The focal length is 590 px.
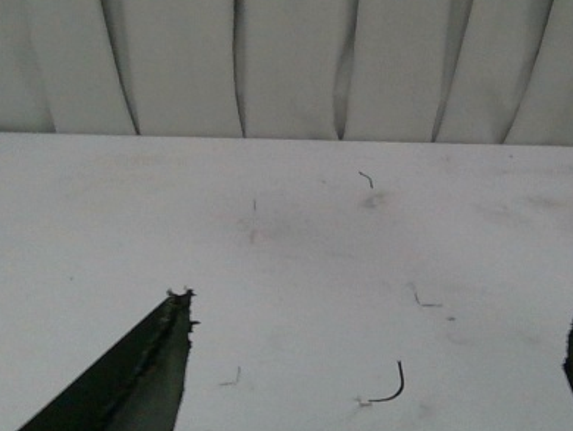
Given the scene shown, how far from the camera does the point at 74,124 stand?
677 millimetres

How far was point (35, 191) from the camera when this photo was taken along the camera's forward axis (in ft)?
1.972

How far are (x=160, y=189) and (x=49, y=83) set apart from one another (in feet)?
0.580

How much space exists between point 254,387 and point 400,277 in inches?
6.44

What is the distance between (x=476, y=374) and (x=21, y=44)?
550mm

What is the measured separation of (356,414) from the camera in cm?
38.6

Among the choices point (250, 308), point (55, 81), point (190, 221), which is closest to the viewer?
point (250, 308)

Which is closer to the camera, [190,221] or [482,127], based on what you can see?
[190,221]

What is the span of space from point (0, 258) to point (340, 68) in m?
0.378

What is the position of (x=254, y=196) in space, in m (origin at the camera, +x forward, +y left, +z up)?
(0.595, 0.031, 0.020)

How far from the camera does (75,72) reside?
630 millimetres

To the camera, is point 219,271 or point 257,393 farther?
point 219,271

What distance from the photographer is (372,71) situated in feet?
2.024

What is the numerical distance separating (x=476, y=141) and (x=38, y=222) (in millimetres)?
485

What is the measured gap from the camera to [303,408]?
0.390 metres

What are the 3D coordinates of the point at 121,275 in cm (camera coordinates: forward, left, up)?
(49.9, 13.7, -4.9)

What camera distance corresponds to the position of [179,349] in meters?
0.097

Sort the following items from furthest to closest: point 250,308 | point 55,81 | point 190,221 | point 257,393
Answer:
point 55,81 > point 190,221 > point 250,308 > point 257,393

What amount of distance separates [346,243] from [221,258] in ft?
0.371

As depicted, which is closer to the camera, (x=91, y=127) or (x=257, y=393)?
(x=257, y=393)

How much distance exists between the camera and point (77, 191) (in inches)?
23.65

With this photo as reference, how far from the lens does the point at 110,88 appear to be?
643 millimetres

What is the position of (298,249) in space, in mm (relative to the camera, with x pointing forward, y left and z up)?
(528, -12, -30)
